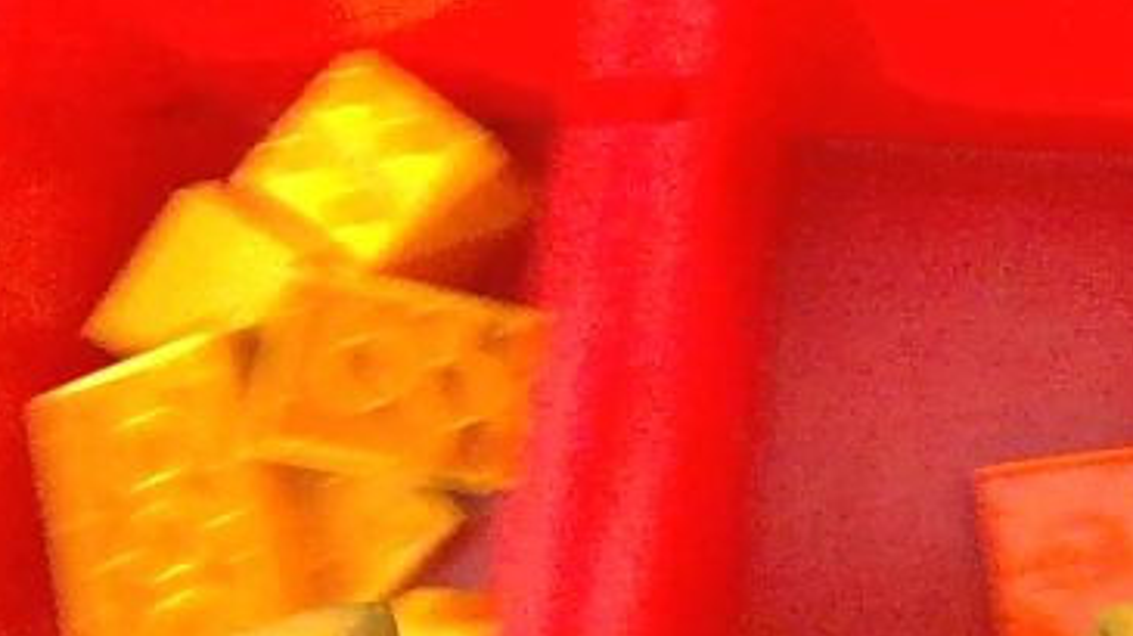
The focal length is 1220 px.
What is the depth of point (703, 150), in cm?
16.9
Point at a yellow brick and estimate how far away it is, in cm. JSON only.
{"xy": [206, 271], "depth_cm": 22.1}
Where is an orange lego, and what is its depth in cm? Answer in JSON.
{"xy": [1087, 535], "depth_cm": 20.9}
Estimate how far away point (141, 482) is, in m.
0.20
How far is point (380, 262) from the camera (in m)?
0.21
